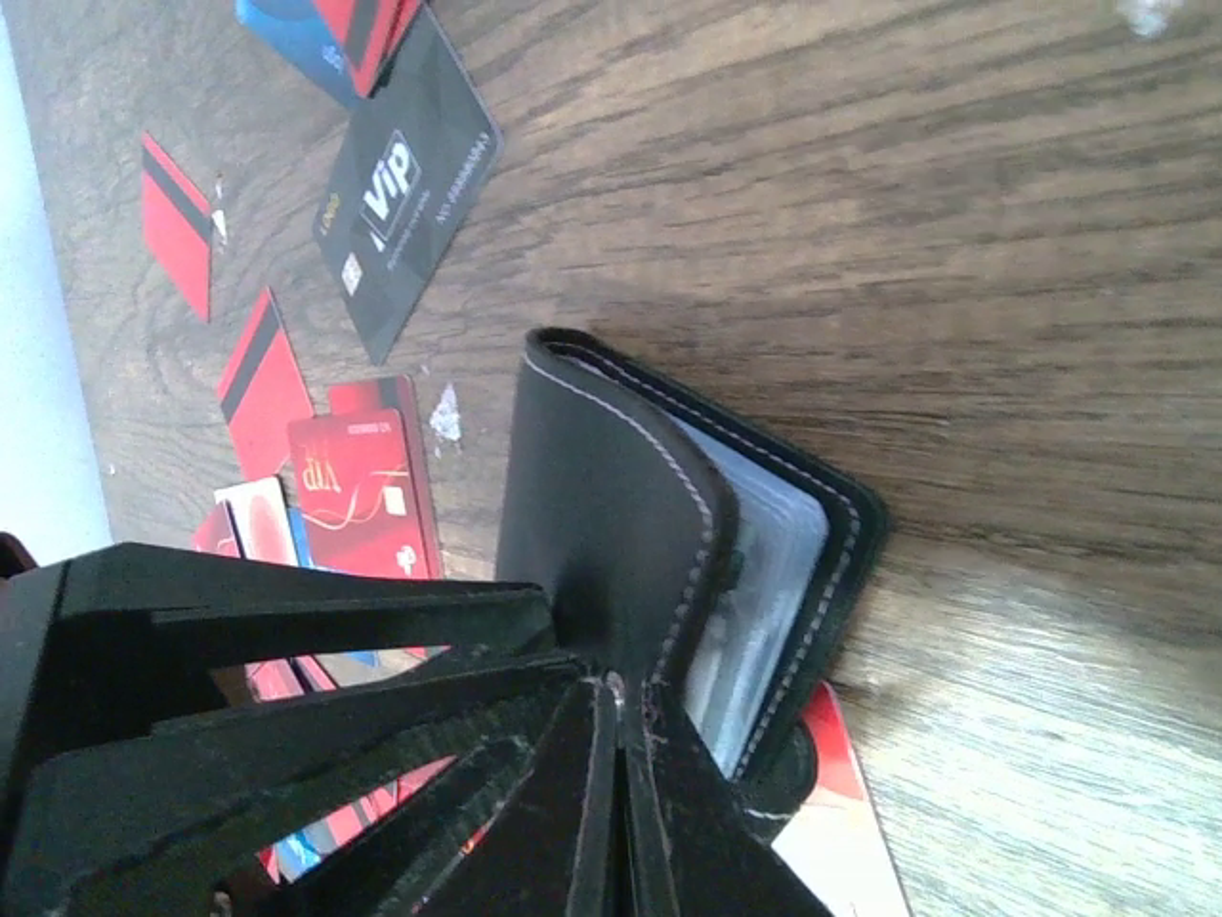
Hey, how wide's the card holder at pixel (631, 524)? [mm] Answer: 48 millimeters, roughly.
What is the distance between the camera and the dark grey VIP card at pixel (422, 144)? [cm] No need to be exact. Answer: 18 centimeters from the camera.
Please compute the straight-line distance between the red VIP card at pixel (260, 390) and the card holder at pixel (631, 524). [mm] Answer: Somewhere around 225 millimeters.
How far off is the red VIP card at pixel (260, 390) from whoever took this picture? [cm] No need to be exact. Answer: Approximately 29 centimeters.
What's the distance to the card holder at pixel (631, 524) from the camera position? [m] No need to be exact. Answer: 0.12 meters or so.
